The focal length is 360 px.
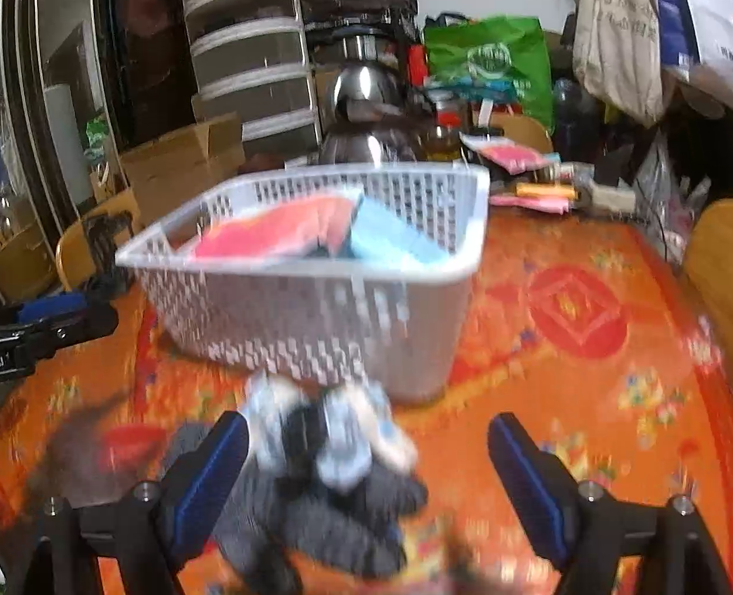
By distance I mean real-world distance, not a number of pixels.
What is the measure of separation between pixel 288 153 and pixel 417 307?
0.57 m

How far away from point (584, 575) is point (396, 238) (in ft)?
0.95

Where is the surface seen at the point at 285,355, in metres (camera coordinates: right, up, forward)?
(-0.058, -0.041, 0.252)

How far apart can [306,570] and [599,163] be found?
0.70m

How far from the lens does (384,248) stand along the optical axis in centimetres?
29.2

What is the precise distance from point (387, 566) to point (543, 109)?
1116 mm

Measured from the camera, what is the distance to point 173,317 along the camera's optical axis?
281mm

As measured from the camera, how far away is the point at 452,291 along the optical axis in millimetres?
182

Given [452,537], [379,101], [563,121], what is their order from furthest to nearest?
1. [563,121]
2. [379,101]
3. [452,537]

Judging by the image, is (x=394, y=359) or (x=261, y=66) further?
(x=261, y=66)

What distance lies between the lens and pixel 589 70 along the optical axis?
545 mm

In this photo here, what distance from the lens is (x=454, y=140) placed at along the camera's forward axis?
551 millimetres

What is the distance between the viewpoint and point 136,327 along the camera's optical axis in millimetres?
392

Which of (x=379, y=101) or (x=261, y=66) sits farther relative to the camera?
(x=261, y=66)

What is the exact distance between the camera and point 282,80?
0.57 m

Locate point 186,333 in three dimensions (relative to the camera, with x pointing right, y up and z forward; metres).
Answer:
(-0.159, -0.030, 0.290)

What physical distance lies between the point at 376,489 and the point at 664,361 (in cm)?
27.9

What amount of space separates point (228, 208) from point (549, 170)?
0.53 metres

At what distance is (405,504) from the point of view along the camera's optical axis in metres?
0.17

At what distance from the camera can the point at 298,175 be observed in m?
0.38

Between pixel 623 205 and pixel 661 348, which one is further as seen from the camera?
pixel 623 205

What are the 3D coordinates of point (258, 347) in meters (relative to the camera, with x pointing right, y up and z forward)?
(-0.080, -0.037, 0.258)

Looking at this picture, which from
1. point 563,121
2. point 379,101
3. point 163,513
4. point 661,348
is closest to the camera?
point 163,513
